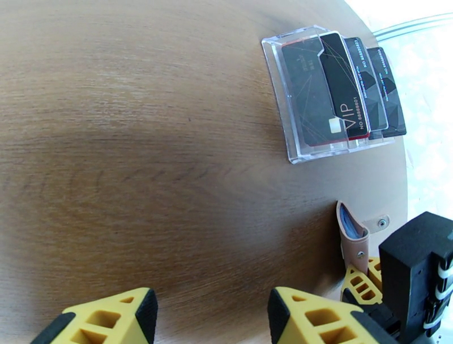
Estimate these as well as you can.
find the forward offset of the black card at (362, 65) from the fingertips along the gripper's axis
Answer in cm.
12 cm.
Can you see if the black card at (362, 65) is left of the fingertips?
No.
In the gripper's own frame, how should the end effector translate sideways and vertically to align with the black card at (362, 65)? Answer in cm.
Right: 12 cm, up: 10 cm.
